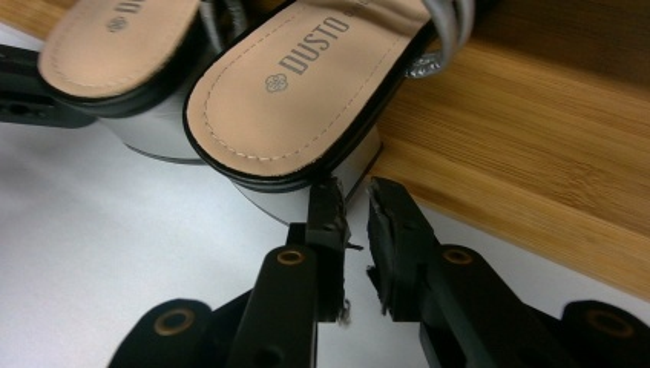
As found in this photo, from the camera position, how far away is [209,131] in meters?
0.094

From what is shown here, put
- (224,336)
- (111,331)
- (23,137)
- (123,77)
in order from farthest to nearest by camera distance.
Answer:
(23,137)
(111,331)
(123,77)
(224,336)

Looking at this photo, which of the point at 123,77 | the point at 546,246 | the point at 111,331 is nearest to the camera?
the point at 123,77

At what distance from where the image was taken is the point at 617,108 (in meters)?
0.140

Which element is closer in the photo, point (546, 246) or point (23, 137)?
point (546, 246)

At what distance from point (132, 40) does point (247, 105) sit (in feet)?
0.163

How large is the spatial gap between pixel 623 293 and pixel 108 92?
0.193 metres

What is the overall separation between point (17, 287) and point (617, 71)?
0.293m

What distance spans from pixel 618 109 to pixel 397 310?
13.8 cm

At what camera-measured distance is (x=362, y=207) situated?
141 millimetres

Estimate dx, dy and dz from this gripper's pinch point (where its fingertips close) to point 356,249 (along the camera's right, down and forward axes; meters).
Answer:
(0.005, 0.021, 0.028)

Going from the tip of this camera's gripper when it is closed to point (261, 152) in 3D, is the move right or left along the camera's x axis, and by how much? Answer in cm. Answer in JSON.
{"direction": "left", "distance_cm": 2.6}

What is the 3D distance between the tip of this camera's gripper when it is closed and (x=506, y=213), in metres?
0.065

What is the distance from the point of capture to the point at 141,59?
0.106 meters

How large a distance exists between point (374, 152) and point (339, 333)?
7.6 centimetres

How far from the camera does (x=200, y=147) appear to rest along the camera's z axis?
0.093 metres

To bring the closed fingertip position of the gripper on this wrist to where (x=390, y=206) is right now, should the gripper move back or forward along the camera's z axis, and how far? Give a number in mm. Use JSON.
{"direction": "back", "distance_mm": 28}

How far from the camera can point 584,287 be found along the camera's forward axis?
12.6 cm

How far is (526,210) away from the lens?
12.8 centimetres

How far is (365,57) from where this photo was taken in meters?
0.100

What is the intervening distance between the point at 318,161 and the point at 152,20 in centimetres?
7.9

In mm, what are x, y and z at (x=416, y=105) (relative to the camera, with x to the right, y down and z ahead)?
(42, -36, 153)

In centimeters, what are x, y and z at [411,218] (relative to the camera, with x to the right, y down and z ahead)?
(2.0, 0.8, 7.8)

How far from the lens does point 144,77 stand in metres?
0.103

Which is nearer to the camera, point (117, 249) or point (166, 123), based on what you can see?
point (166, 123)

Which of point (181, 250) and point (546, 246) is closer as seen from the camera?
point (546, 246)

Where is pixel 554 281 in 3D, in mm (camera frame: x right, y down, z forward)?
(89, 38, 128)
